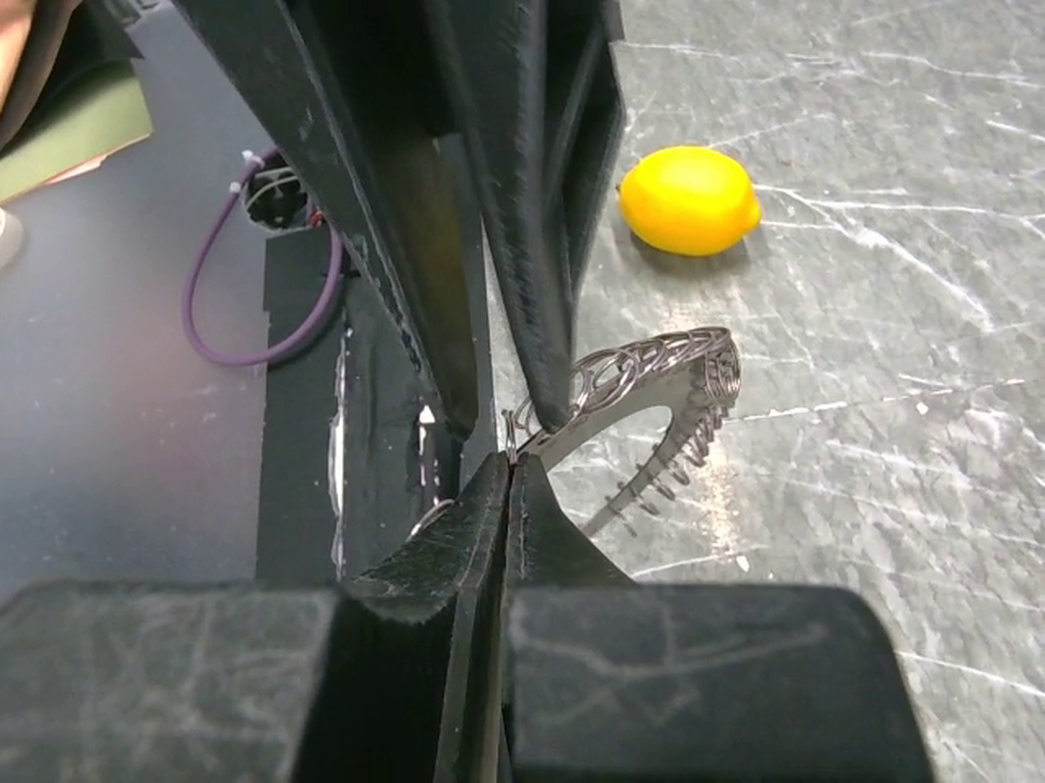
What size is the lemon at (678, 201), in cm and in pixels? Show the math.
Actual span ≈ 8.5 cm
Opposite edges: (619, 201), (756, 201)
Span in the image = 756 − 619 = 137 px
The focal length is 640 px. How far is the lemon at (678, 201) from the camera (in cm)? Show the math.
Distance from the camera = focal length × actual span / span in the image = 640 × 8.5 / 137 = 39.7 cm
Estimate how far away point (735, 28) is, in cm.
51.6
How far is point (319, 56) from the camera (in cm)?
10.0
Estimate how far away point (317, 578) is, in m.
0.383
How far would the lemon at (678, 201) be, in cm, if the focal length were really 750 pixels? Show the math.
Distance from the camera = focal length × actual span / span in the image = 750 × 8.5 / 137 = 46.5 cm
